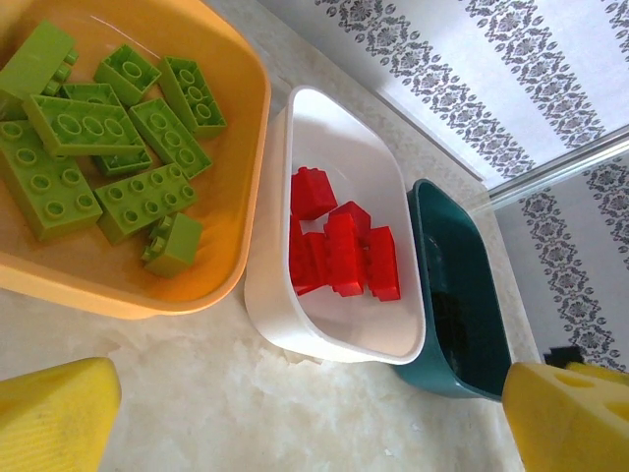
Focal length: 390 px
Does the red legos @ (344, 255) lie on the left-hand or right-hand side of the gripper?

right

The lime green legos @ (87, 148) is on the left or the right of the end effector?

left

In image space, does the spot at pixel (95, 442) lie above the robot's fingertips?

no

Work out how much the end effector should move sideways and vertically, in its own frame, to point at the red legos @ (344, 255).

right 2.8 centimeters / down 8.0 centimeters

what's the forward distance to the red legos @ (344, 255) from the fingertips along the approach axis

21.2 centimeters

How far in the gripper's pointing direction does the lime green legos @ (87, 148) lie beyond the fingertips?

14.7 centimeters

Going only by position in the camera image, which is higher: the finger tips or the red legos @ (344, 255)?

the red legos @ (344, 255)

